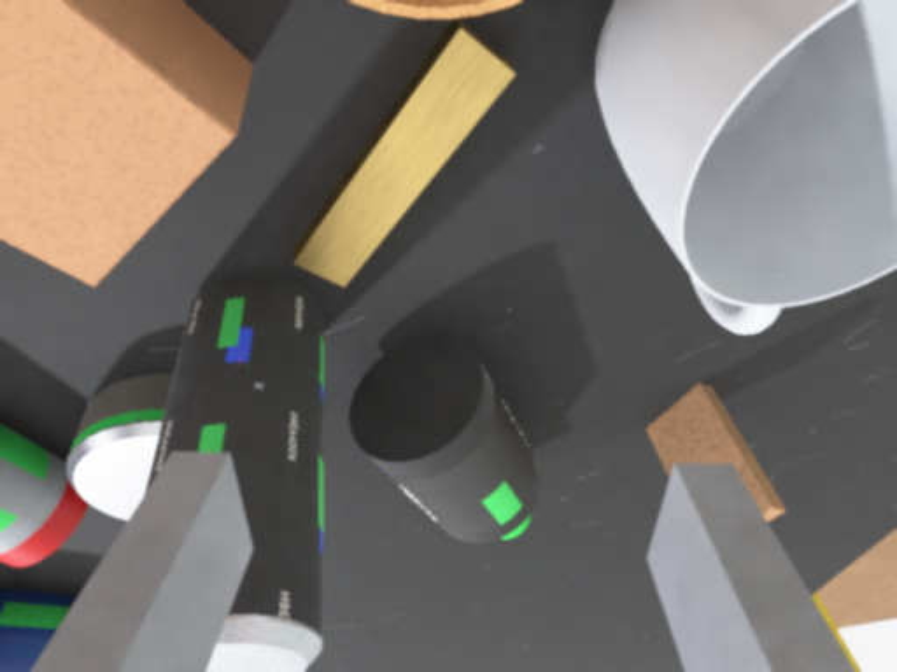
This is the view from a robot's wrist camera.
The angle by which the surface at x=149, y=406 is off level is 90 deg.
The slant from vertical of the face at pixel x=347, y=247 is 90 deg.
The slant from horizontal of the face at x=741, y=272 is 89 deg.
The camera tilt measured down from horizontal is 44 deg.
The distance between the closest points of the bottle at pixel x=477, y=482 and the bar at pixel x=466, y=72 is 5.1 cm.
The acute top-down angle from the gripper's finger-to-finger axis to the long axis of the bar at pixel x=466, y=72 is 52 deg.
